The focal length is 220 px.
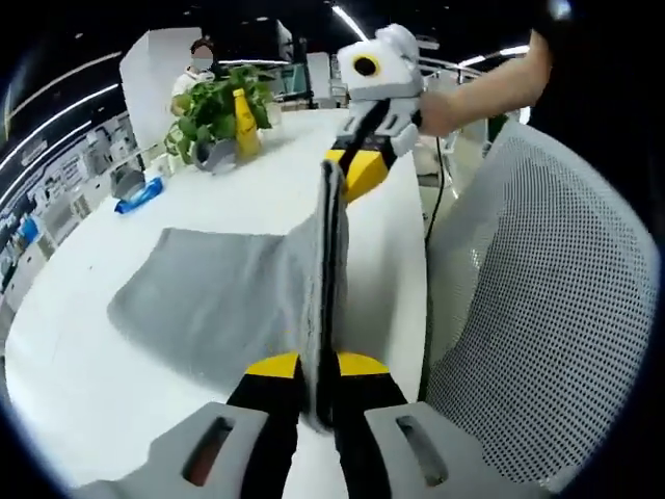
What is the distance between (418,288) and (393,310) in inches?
1.59

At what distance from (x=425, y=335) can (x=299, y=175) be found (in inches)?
15.01

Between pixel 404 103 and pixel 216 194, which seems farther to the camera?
pixel 216 194

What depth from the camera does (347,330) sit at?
18.7 centimetres

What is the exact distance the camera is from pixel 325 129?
0.803 m

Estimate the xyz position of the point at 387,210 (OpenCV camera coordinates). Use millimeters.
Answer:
(96, -65, 325)

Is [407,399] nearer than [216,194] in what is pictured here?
Yes

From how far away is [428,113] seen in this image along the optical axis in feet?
0.672

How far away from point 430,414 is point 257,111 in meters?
0.706

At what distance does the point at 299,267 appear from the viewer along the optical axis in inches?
9.16

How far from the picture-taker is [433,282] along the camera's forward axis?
0.770 ft

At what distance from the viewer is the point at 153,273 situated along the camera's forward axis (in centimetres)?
24.7

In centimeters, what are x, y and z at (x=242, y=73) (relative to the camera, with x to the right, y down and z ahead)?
(-24.4, -53.6, 45.7)

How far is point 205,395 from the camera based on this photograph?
138mm

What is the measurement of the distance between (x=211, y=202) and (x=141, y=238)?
0.547 ft

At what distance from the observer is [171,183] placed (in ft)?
1.718

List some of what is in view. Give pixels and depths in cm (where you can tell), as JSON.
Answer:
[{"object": "potted plant", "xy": [213, 114], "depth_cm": 46.6}, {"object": "white table", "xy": [73, 374]}, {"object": "white mesh chair", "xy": [540, 312]}, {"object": "yellow bottle", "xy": [245, 125], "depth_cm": 50.5}, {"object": "grey towel", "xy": [223, 301], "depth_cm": 21.1}, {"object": "blue packet", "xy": [140, 195], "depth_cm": 43.9}]

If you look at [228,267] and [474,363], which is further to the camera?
[228,267]
